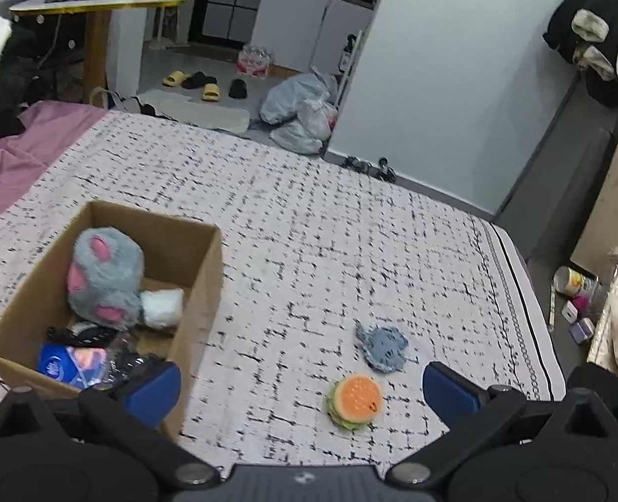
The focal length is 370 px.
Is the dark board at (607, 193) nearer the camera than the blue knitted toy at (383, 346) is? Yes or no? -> no
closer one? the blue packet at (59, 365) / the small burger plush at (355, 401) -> the blue packet
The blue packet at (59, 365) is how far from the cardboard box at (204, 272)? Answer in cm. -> ~16.6 cm
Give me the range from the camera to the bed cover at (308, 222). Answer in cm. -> ~58.2 cm
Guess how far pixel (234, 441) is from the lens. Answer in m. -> ~0.298 m
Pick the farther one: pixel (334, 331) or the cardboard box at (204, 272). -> pixel (334, 331)
